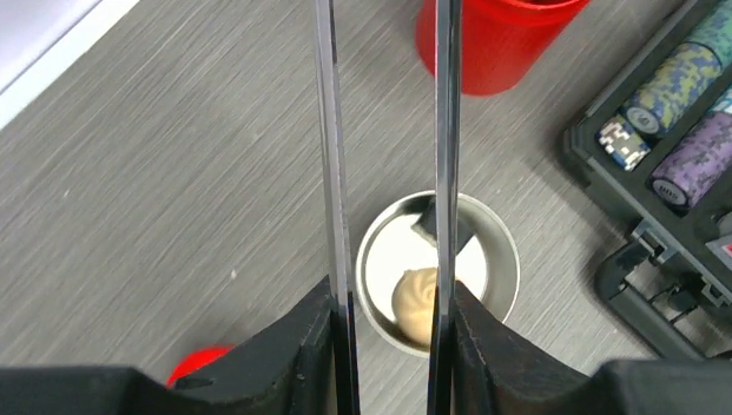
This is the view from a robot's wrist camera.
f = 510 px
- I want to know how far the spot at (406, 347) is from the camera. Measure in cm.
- around 36.1 centimeters
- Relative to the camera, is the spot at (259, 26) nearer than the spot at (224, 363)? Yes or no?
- no
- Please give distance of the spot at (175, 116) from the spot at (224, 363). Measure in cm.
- around 37.8 centimeters
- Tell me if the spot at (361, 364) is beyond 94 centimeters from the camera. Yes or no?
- no
